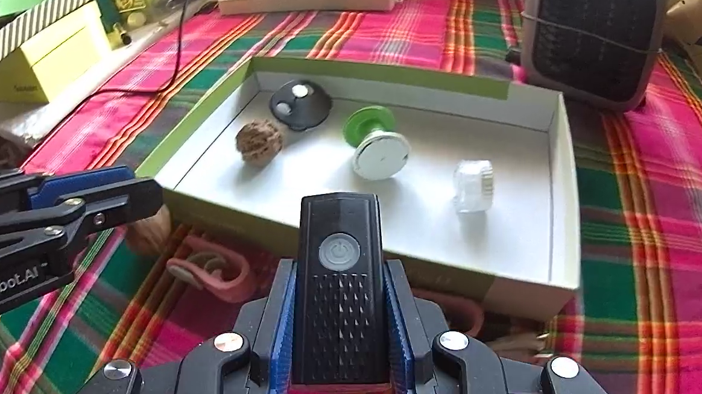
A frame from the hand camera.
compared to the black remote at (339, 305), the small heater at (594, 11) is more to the right in this shot.
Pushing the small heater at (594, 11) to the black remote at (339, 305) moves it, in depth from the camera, closer
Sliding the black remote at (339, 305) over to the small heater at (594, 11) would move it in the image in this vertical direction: up.
